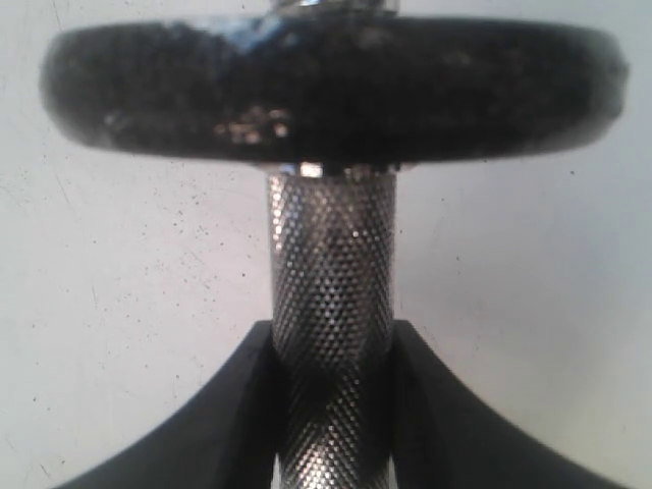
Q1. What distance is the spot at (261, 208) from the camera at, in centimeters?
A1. 16.5 cm

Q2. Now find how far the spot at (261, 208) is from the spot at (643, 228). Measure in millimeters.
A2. 113 mm

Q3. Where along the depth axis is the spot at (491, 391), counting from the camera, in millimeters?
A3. 154 mm

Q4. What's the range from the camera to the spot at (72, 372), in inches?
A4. 7.5 in

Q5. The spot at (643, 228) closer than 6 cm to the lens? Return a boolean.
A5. false

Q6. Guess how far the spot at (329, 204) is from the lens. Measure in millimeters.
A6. 84 mm

